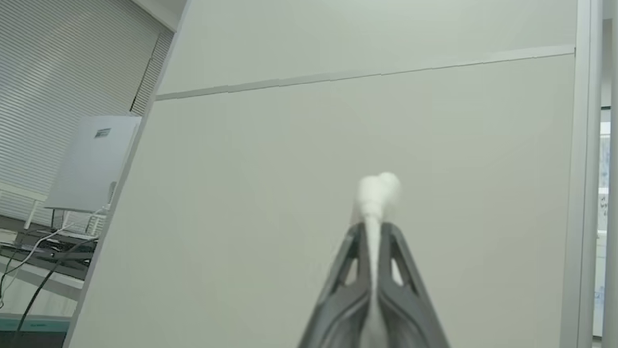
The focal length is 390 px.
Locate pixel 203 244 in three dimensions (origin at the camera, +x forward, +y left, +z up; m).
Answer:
(0.858, 0.218, -0.149)

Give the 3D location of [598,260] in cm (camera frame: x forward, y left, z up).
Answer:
(45.6, -38.4, -11.3)

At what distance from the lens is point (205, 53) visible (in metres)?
1.129

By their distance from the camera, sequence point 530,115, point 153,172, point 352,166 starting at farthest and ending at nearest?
point 153,172, point 352,166, point 530,115

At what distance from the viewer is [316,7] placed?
3.193 ft

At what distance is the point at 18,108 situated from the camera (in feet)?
7.352

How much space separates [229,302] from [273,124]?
0.383 metres

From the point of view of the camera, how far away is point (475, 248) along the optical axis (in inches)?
21.58

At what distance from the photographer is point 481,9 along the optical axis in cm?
72.1

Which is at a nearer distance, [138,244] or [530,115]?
[530,115]

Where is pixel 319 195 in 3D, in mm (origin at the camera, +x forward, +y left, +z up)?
(749, -19, -41)

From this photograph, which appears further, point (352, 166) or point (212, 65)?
point (212, 65)

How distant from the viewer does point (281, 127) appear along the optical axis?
88.0 centimetres

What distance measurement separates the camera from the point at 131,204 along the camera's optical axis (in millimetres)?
1046

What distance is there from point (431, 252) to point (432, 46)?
403mm

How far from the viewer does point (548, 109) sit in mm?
575

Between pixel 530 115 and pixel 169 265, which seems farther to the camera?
pixel 169 265

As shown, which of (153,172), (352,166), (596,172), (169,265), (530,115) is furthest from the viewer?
(153,172)

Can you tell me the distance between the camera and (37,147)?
228.5cm

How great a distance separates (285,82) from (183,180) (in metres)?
0.329

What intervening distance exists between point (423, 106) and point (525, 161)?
0.707ft

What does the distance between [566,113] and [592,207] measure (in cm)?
16.0

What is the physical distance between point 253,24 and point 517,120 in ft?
2.396
